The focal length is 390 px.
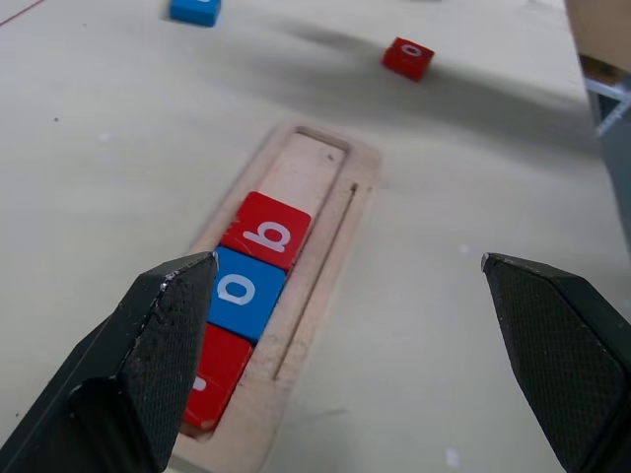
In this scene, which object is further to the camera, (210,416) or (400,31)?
(400,31)

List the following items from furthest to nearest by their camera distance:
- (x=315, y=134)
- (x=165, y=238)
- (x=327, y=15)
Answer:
1. (x=327, y=15)
2. (x=315, y=134)
3. (x=165, y=238)

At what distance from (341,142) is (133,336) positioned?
0.564ft

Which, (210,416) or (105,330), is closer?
(105,330)

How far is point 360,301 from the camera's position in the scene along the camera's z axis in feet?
0.533

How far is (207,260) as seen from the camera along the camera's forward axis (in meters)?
0.098

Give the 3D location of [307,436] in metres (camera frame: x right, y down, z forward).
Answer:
(-0.003, 0.066, 0.129)

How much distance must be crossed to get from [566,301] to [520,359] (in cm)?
2.2

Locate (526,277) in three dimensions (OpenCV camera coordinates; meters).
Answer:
(0.045, 0.009, 0.083)

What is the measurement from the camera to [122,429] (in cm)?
6.0

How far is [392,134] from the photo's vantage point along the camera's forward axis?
228 mm

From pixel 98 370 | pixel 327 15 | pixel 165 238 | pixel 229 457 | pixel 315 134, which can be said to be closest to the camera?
pixel 98 370

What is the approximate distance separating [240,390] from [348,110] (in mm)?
169

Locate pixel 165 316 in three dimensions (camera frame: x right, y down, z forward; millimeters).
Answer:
(-28, 15, 71)

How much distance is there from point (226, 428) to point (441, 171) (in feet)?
0.548

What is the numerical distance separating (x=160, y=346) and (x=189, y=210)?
11.4 centimetres

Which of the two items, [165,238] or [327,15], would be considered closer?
[165,238]

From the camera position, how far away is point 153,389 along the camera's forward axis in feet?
0.219

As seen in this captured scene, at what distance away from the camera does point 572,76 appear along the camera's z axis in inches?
12.54

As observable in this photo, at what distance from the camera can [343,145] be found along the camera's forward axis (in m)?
0.212

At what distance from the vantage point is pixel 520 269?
8.6 centimetres

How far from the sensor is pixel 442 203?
7.99 inches
